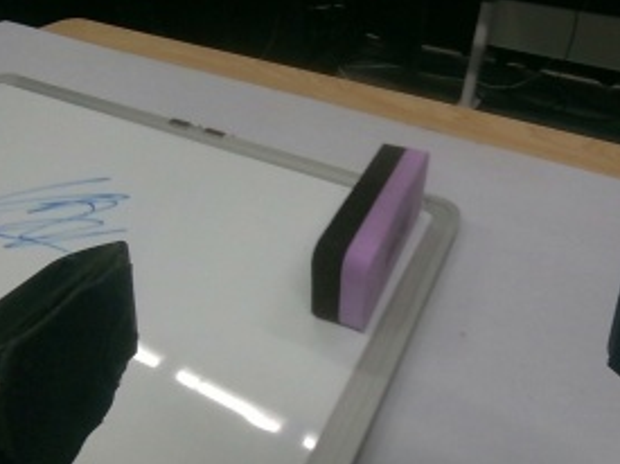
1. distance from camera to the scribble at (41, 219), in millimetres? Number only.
314
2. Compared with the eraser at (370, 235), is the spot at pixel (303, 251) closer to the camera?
no
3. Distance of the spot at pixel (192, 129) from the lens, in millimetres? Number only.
392
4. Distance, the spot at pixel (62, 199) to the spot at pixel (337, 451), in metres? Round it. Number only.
0.24
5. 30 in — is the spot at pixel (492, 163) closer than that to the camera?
yes
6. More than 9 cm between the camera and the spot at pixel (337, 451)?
yes
